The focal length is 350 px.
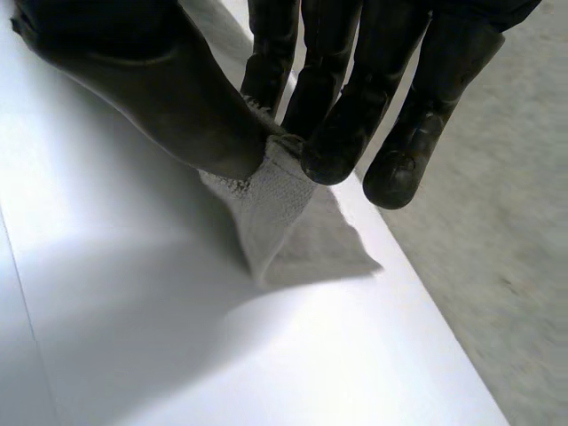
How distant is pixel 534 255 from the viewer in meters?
0.493

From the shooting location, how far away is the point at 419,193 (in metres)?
0.579

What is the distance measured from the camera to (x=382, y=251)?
0.532m

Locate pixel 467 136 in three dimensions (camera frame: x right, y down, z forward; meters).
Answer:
(0.288, -0.114, 0.537)

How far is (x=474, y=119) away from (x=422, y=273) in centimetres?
25.8

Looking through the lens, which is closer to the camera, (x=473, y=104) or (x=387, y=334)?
(x=387, y=334)

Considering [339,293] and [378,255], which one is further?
[378,255]

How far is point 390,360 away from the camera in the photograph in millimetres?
382

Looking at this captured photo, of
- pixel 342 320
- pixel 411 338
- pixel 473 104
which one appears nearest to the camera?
pixel 342 320

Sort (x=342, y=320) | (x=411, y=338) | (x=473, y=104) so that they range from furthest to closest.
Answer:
(x=473, y=104)
(x=411, y=338)
(x=342, y=320)

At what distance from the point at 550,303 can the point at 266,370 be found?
452 mm

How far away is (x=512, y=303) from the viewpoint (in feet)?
1.671

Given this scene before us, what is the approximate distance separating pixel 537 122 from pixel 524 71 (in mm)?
76

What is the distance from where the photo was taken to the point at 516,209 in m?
0.504

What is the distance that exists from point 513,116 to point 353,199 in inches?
10.15

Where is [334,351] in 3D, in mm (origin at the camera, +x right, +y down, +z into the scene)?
(49, 130, 320)

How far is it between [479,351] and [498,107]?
14.63 inches

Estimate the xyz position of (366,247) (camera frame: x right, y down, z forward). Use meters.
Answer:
(0.124, 0.053, 0.503)

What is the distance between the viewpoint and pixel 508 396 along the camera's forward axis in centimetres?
51.6

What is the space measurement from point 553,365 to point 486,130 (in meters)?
0.347

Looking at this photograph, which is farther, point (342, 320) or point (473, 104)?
point (473, 104)

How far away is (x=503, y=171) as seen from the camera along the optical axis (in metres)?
0.511

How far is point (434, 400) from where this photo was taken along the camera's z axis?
1.322 ft
